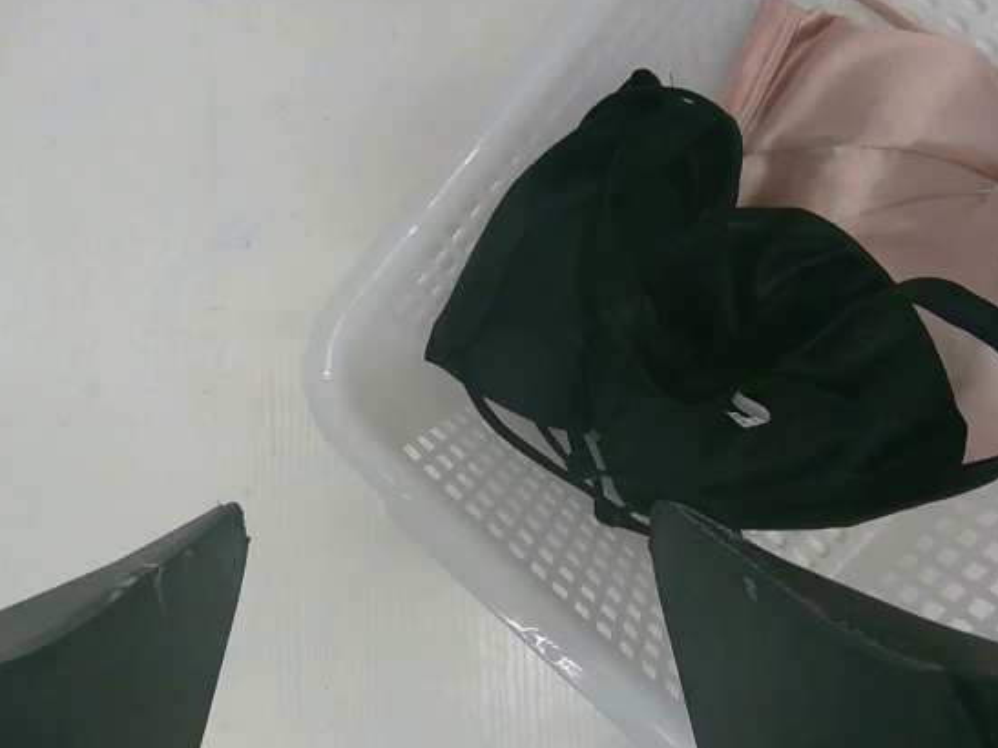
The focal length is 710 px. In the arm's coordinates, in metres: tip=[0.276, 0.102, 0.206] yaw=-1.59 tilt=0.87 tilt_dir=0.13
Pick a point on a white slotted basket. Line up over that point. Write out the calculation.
White slotted basket: pixel (469, 500)
Where the gripper would land: (515, 470)
Gap right in the image ≈ -0.012 m
Gap up in the image ≈ -0.008 m
Image right, in the arm's axes = (cos(yaw), sin(yaw)) = (cos(-1.59), sin(-1.59)) = (-0.019, -1.000)
Image up, in the arm's axes = (-sin(yaw), cos(yaw)) = (1.000, -0.019)
Move = gap right * image right + gap up * image up = -0.012 * (-0.019, -1.000) + (-0.008) * (1.000, -0.019) = (-0.008, 0.012) m
New position = tip + move = (0.276, 0.102) + (-0.008, 0.012) = (0.268, 0.114) m
Distance to move = sqrt((-0.008)^2 + 0.012^2) = 0.014 m
Lined up before moving (within 0.02 m)? 0.014 < 0.02, so yes
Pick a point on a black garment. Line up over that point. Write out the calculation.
Black garment: pixel (688, 354)
Where the gripper would land: (515, 470)
Gap right in the image ≈ 0.067 m
Gap up in the image ≈ 0.044 m
Image right, in the arm's axes = (cos(yaw), sin(yaw)) = (cos(-1.59), sin(-1.59)) = (-0.019, -1.000)
Image up, in the arm's axes = (-sin(yaw), cos(yaw)) = (1.000, -0.019)
Move = gap right * image right + gap up * image up = 0.067 * (-0.019, -1.000) + 0.044 * (1.000, -0.019) = (0.043, -0.068) m
New position = tip + move = (0.276, 0.102) + (0.043, -0.068) = (0.319, 0.034) m
Distance to move = sqrt(0.043^2 + (-0.068)^2) = 0.080 m
Lined up before moving (within 0.02 m)? 0.080 >= 0.02, so no
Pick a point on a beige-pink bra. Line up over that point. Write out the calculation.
Beige-pink bra: pixel (889, 135)
Where the gripper would land: (515, 470)
Gap right in the image ≈ 0.139 m
Gap up in the image ≈ 0.124 m
Image right, in the arm's axes = (cos(yaw), sin(yaw)) = (cos(-1.59), sin(-1.59)) = (-0.019, -1.000)
Image up, in the arm's axes = (-sin(yaw), cos(yaw)) = (1.000, -0.019)
Move = gap right * image right + gap up * image up = 0.139 * (-0.019, -1.000) + 0.124 * (1.000, -0.019) = (0.121, -0.141) m
New position = tip + move = (0.276, 0.102) + (0.121, -0.141) = (0.397, -0.039) m
Distance to move = sqrt(0.121^2 + (-0.141)^2) = 0.186 m
Lined up before moving (within 0.02 m)? 0.186 >= 0.02, so no
